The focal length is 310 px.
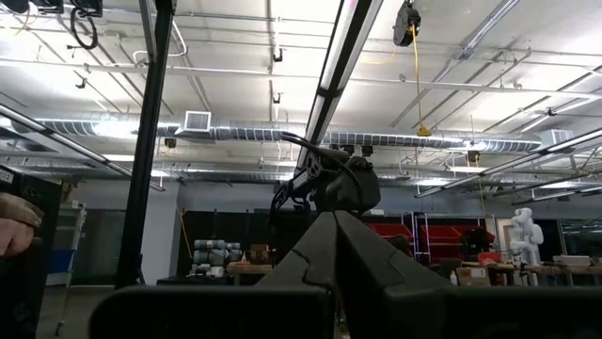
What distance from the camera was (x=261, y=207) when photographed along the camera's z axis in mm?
5145

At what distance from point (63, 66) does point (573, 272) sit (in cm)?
549.0

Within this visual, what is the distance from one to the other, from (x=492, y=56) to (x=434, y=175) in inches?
101.71

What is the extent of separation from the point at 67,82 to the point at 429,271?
4305 millimetres

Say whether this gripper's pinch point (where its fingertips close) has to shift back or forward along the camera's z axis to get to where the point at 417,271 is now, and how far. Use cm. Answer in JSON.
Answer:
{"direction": "back", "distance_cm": 4.6}

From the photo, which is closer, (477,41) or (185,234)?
(477,41)

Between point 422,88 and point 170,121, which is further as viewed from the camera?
point 170,121

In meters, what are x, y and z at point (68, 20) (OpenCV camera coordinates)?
(-1.962, -1.266, 2.518)

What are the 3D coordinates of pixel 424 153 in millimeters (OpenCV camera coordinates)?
(1975, -295, 4877)

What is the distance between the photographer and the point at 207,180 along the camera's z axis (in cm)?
518.7

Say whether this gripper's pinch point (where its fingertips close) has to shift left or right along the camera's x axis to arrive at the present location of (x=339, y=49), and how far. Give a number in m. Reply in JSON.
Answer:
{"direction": "right", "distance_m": 0.232}

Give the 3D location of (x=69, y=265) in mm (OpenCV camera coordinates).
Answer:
(-2915, 1171, 3755)

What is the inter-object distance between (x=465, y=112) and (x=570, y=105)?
1175 millimetres

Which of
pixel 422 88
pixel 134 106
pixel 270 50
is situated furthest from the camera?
pixel 134 106

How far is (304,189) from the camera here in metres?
0.625

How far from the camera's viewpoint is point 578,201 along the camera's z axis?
5313 mm

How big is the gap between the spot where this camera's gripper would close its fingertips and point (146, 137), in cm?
83.0

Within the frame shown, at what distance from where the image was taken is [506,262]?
343.0 centimetres

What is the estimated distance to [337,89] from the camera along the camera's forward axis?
2372mm

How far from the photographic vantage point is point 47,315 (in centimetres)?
343.9

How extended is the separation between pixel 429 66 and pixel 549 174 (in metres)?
3.705

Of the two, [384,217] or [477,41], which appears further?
[384,217]

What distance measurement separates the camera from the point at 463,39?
272.7cm

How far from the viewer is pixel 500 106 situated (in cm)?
372.5

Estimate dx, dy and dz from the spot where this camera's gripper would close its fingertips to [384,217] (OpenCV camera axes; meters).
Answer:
(1.301, 0.710, 4.732)

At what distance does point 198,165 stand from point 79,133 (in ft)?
5.623

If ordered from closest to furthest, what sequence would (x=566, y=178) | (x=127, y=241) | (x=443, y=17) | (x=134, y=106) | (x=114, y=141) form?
(x=127, y=241), (x=443, y=17), (x=134, y=106), (x=114, y=141), (x=566, y=178)
